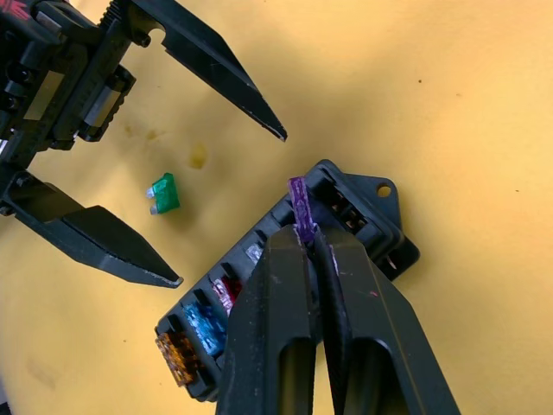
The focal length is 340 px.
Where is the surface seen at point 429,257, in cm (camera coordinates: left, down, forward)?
(-5.5, 1.9, 12.1)

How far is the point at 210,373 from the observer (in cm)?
12.2

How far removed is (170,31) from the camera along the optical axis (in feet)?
0.401

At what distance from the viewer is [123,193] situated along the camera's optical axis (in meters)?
0.193

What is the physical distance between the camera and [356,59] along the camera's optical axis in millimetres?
143

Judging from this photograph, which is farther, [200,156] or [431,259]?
[200,156]

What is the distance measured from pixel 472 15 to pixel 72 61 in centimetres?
15.2

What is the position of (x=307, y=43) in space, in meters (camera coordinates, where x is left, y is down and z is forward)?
(-0.014, -0.074, 0.155)

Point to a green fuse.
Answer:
(162,193)

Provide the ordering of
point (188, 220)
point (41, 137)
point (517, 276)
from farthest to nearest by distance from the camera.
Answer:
1. point (188, 220)
2. point (41, 137)
3. point (517, 276)

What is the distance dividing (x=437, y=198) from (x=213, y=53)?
96 mm

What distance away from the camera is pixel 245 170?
0.160 m

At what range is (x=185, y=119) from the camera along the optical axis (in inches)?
7.13

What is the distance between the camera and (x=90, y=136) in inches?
6.11

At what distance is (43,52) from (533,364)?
0.186m

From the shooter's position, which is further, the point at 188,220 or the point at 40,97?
the point at 188,220

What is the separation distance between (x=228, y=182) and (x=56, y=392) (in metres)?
0.161

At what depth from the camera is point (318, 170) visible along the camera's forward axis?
0.388ft
